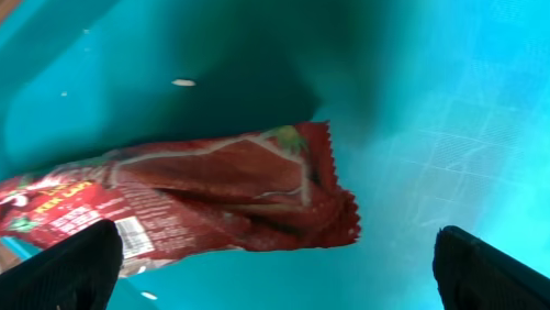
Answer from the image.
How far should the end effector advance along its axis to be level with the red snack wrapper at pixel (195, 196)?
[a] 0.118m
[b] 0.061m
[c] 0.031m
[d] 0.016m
[d]
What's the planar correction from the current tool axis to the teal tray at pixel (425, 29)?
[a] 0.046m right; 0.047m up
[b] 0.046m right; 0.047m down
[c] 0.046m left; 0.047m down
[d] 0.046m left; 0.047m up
[a]
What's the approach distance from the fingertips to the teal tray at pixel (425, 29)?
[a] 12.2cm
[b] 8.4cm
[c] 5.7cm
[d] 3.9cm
[d]
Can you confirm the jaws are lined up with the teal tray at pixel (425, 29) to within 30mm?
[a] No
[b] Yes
[a]
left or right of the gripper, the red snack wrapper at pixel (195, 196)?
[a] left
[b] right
[a]
